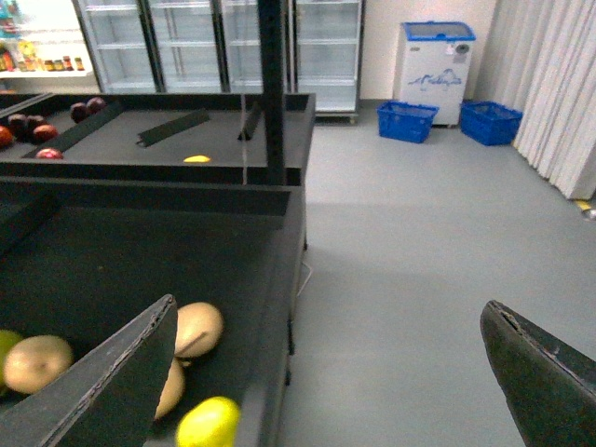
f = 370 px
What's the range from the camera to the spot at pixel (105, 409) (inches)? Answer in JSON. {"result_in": 2.7}
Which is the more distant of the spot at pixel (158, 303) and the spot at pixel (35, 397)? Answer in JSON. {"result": "spot at pixel (158, 303)"}
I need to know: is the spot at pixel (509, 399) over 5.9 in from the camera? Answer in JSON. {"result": false}
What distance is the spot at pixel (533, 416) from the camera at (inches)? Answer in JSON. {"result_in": 3.2}
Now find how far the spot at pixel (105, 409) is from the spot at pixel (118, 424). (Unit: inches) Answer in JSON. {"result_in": 0.3}
